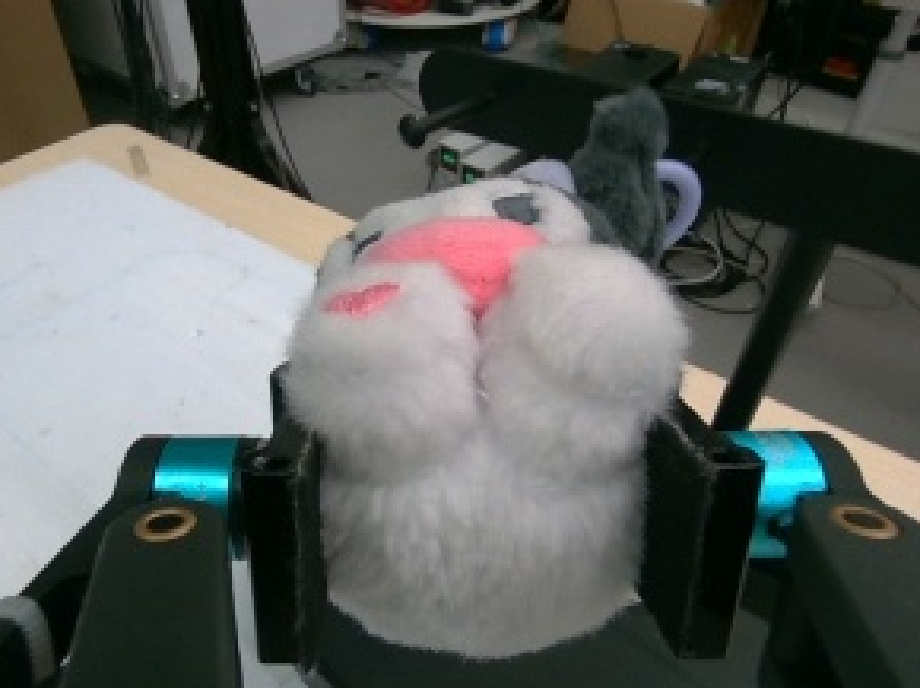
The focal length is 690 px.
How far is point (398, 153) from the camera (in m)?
2.05
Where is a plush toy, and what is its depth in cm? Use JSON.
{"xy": [486, 344], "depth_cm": 8.9}
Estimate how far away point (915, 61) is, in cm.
133.2
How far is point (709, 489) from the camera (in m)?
0.07
